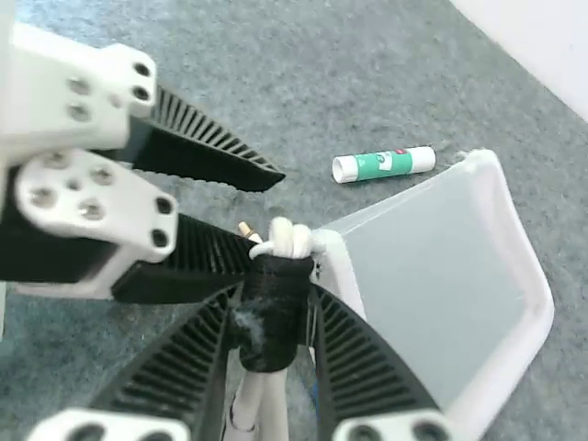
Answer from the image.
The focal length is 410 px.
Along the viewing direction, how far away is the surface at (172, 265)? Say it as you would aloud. one hundred twenty-six millimetres
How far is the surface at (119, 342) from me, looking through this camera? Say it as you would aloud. two hundred forty-one millimetres
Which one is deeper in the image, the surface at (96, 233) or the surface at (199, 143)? the surface at (199, 143)
